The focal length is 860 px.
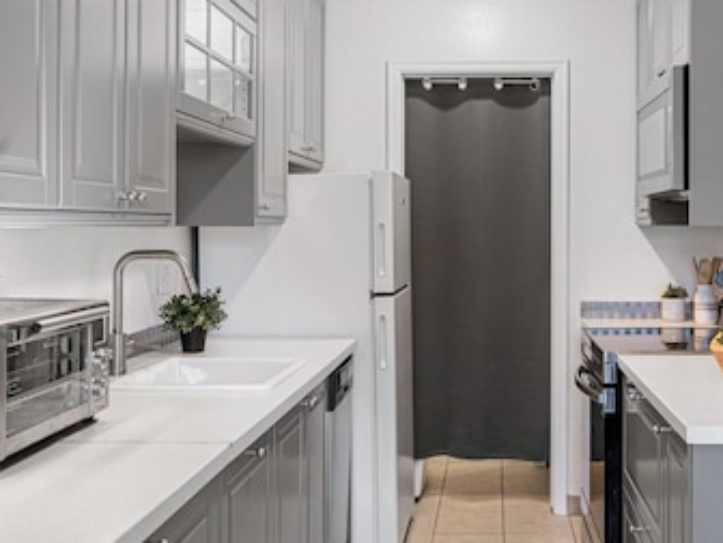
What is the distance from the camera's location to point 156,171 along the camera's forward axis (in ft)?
7.28

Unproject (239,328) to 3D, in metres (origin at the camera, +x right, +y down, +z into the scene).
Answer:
(-0.46, 0.22, 3.44)

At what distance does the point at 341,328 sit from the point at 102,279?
0.94 m

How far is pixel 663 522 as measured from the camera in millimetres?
2198

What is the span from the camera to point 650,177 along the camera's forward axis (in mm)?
3414

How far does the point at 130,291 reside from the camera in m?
3.03

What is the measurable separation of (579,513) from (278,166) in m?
2.16

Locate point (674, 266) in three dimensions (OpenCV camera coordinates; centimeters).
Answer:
(151, -2, 396)

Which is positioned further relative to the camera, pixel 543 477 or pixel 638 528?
pixel 543 477

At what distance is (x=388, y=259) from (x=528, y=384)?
1482 millimetres

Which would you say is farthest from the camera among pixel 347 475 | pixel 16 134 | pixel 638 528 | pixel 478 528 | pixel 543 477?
pixel 543 477

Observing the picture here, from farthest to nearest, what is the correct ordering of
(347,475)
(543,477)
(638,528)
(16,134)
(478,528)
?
(543,477) → (478,528) → (347,475) → (638,528) → (16,134)

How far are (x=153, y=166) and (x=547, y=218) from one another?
8.64ft

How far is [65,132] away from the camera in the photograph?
5.78 feet

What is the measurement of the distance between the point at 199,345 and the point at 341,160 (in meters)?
1.38

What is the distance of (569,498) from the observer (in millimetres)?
4035

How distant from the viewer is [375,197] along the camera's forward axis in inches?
133

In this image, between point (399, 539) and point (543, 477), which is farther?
point (543, 477)

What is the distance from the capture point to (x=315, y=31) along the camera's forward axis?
12.8 feet

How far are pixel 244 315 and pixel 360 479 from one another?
0.78m

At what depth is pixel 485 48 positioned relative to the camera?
13.2 feet

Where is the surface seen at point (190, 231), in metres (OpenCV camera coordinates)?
(-0.66, -0.16, 3.50)

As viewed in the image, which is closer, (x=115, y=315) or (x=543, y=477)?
(x=115, y=315)
